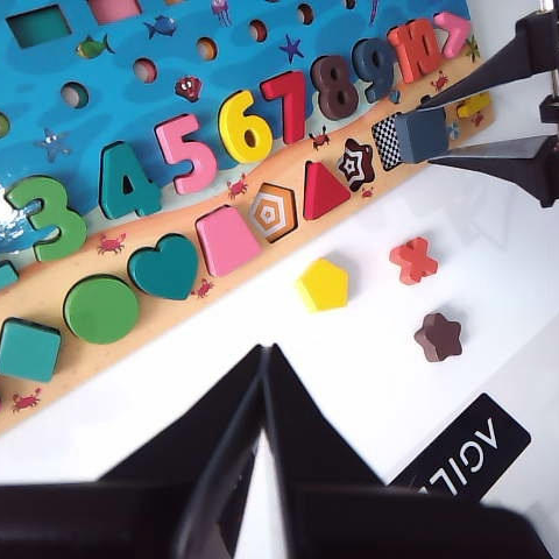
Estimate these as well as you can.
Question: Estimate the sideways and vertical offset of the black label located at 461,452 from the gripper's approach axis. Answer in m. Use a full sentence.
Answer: It's 0.131 meters to the right and 0.231 meters down in the gripper's frame.

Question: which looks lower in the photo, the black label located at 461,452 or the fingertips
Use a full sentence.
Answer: The black label located at 461,452 is lower in the photo.

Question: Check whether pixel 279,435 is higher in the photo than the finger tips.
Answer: No.

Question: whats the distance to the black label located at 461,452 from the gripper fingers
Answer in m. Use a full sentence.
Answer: The Euclidean distance from the gripper fingertips to the black label located at 461,452 is 0.336 meters.

